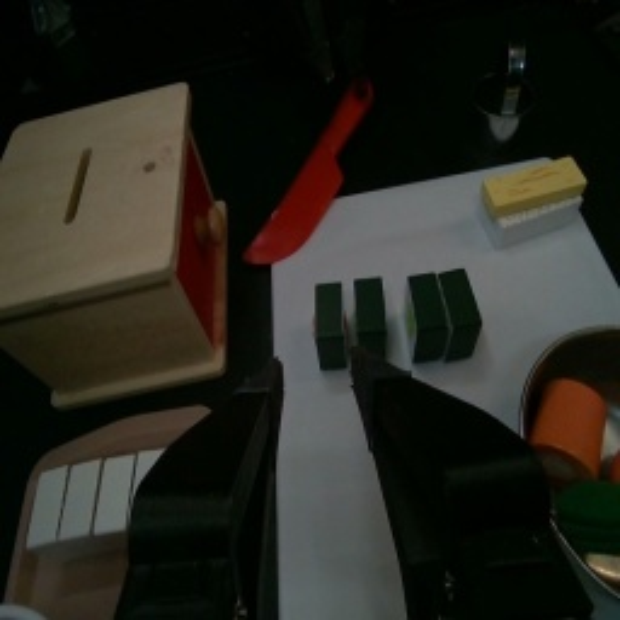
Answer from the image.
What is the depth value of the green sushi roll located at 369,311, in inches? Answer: Approx. 10.5 inches
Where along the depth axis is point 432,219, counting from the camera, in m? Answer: Approx. 0.341 metres
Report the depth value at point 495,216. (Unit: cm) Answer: Approx. 30.9 centimetres
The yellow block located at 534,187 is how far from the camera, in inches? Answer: Approx. 11.9 inches
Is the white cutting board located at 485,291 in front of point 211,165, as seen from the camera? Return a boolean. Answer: True
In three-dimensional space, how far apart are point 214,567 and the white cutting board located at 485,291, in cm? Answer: Approx. 28.5 centimetres
